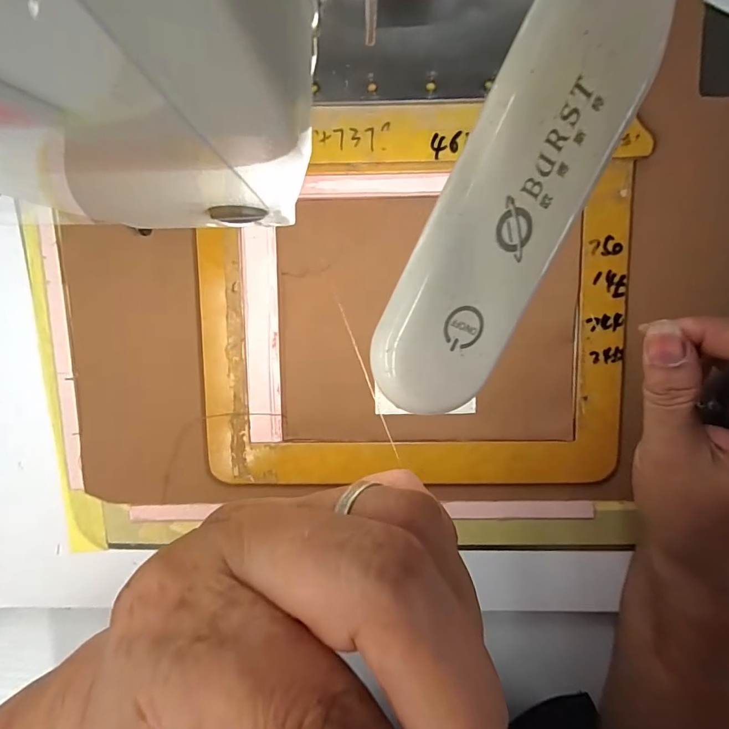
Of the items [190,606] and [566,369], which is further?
[566,369]

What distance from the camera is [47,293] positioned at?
9.66 inches

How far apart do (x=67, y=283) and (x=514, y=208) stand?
260 millimetres

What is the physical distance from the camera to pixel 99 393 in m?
0.257

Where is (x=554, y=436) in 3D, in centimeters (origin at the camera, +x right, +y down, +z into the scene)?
(11.0, 4.1, 24.4)

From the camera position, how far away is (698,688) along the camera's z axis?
0.214 metres

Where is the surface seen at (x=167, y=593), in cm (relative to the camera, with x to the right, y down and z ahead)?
(-3.8, 4.4, 8.2)

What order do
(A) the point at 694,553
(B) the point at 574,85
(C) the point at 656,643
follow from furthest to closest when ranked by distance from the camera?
(C) the point at 656,643 > (A) the point at 694,553 > (B) the point at 574,85

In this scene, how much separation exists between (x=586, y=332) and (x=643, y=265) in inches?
5.60

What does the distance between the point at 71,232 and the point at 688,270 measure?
404 mm

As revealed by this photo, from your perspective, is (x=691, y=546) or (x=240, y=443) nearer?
(x=691, y=546)

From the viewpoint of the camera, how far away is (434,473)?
0.810 feet

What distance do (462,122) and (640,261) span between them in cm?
20.4

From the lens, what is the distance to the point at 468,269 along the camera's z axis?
3.33 inches

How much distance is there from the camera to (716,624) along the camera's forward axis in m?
0.201

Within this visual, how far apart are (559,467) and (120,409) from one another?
26.5 centimetres

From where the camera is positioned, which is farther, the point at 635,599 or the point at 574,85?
the point at 635,599

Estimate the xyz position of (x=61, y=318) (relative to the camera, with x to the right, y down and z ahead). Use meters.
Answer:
(-0.177, -0.027, 0.247)

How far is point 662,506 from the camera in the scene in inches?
7.66

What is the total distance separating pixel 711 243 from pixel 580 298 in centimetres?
13.3

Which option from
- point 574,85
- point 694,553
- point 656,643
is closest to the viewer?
point 574,85

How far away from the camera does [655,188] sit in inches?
12.46

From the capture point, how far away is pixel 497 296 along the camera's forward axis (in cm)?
8.8
